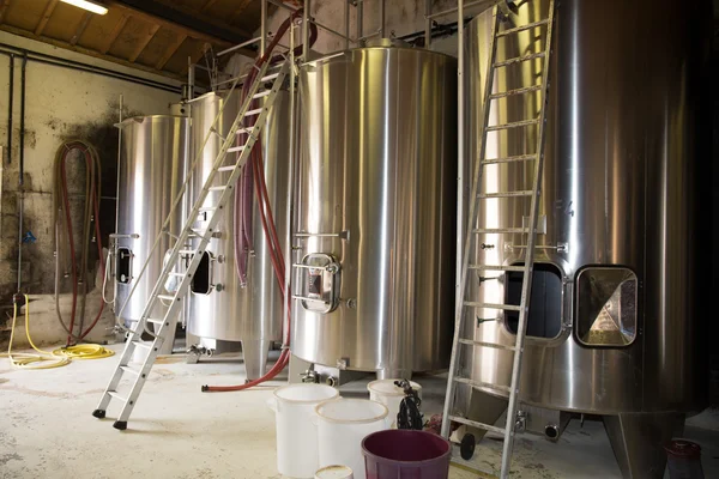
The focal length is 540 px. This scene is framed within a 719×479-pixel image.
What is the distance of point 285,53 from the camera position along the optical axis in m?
5.83

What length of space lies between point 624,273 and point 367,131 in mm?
2003

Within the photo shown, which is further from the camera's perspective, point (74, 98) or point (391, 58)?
point (74, 98)

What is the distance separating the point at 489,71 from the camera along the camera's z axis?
3.25 meters

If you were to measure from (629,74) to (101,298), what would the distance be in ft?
21.3

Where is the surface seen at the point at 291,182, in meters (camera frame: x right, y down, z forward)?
(-0.58, -0.49, 4.66)

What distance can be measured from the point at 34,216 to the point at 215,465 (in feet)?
15.9

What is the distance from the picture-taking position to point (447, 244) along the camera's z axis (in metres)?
4.12

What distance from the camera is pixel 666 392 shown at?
2.94 meters

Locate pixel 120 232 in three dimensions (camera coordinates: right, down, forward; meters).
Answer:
(-2.90, -0.08, 6.61)

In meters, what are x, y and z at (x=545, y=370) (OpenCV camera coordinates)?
(1.03, 0.72, 2.99)

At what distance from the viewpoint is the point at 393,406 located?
10.1ft

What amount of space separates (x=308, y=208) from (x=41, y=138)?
13.6 ft

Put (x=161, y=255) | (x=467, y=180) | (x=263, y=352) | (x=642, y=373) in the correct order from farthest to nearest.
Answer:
(x=161, y=255), (x=263, y=352), (x=467, y=180), (x=642, y=373)

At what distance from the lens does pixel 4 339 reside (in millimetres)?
6137

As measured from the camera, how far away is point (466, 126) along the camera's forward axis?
141 inches

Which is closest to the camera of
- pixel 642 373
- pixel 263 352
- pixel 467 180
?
pixel 642 373

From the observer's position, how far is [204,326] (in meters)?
5.25

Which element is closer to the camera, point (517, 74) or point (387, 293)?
point (517, 74)

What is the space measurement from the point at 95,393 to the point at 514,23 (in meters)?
4.15

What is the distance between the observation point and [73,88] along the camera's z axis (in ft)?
22.2

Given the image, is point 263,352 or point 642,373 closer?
point 642,373

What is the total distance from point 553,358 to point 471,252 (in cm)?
82
